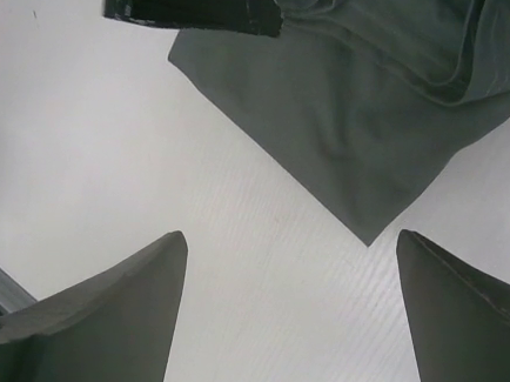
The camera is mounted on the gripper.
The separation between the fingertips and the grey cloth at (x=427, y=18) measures 17.7 centimeters.
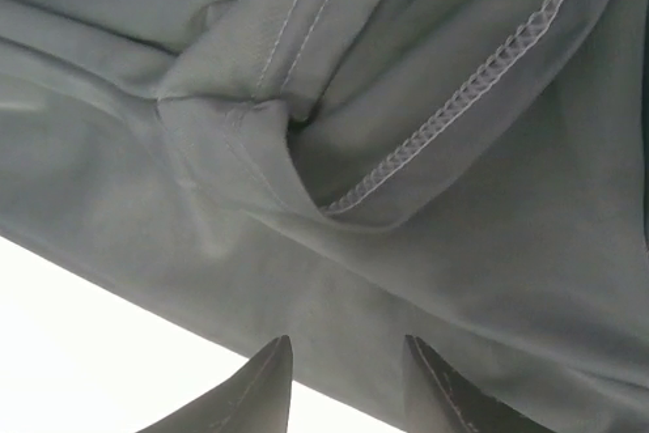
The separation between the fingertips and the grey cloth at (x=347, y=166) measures 5.9 centimeters.
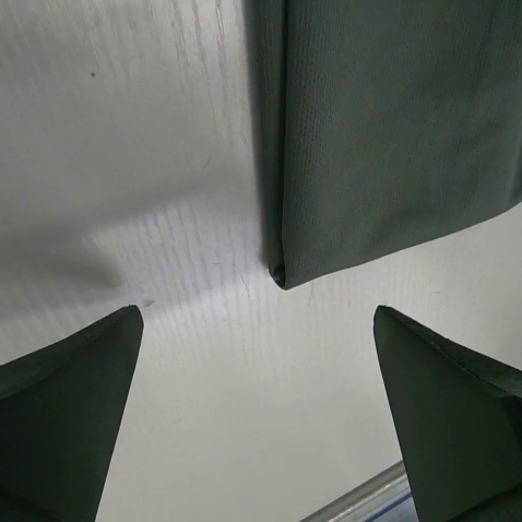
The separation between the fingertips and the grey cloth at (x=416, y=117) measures 10.0 centimeters.
